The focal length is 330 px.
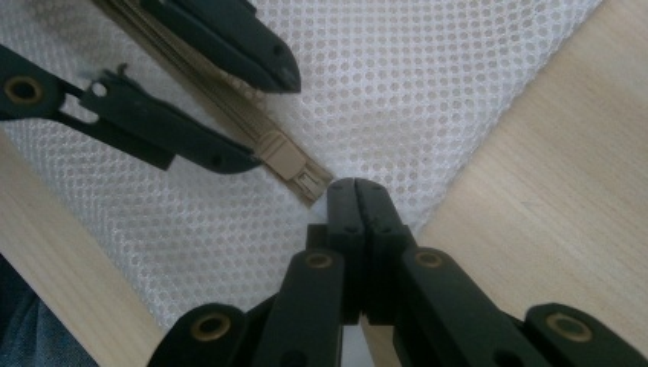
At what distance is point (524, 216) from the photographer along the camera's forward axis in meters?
0.112

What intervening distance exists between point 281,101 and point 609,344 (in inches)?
4.07

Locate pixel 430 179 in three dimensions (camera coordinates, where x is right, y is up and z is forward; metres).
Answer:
(0.035, 0.001, 0.109)

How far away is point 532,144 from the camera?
0.370 feet

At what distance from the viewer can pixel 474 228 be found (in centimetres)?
11.3

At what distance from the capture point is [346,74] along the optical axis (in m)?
0.116

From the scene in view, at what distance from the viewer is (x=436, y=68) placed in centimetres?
11.4

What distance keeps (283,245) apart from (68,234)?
8.7 cm

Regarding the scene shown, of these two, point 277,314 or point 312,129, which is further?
point 312,129

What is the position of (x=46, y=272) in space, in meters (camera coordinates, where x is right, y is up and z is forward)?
(-0.107, -0.035, 0.128)

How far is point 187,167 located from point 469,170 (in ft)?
0.324

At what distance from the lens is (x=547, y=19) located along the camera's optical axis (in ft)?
0.361

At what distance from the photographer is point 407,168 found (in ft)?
0.361

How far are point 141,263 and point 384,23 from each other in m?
0.121

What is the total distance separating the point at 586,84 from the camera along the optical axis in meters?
0.112

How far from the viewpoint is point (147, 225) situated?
11.8 centimetres

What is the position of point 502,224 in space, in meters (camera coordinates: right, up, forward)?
(0.061, -0.014, 0.112)

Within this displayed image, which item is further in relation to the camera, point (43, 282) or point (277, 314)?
point (43, 282)

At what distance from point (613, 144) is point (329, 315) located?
0.391 ft

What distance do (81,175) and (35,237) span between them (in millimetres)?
34

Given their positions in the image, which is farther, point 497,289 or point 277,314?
point 497,289
